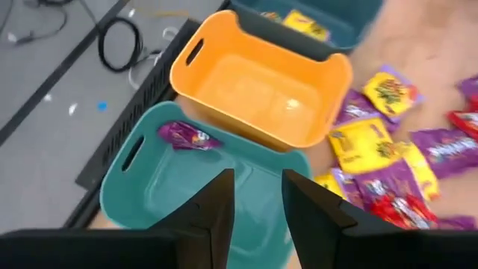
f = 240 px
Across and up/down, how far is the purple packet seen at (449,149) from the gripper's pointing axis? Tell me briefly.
Move 277 millimetres right and 73 millimetres down.
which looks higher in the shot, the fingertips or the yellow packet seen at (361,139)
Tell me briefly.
In the shot, the yellow packet seen at (361,139) appears higher than the fingertips.
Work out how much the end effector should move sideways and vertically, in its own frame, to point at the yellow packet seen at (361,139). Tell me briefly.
You'd move 153 millimetres right and 60 millimetres down.
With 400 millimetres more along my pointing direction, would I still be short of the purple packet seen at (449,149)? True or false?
False.
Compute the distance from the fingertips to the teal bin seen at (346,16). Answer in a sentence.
The gap between the jaw tips and the teal bin seen at (346,16) is about 406 millimetres.
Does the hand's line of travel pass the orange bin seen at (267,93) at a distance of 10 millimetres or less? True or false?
False.
